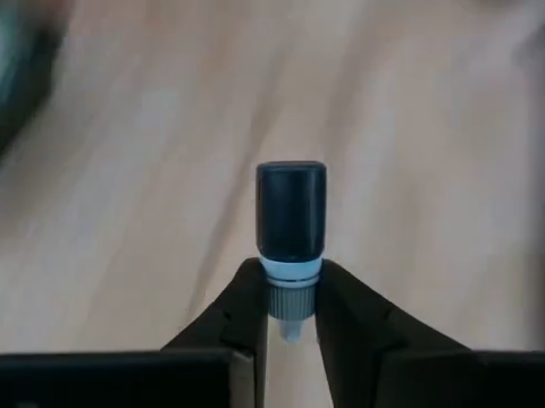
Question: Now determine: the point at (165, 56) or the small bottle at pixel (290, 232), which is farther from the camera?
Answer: The point at (165, 56), it's more distant.

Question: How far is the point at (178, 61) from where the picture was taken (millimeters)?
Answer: I'd say 215mm.

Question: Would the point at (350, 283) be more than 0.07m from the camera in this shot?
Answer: Yes

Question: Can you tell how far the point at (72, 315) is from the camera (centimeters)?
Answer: Roughly 17.4cm.

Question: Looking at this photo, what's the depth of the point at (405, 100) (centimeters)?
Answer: It's about 24.9cm away.

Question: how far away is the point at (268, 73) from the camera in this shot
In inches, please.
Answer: 9.0in.

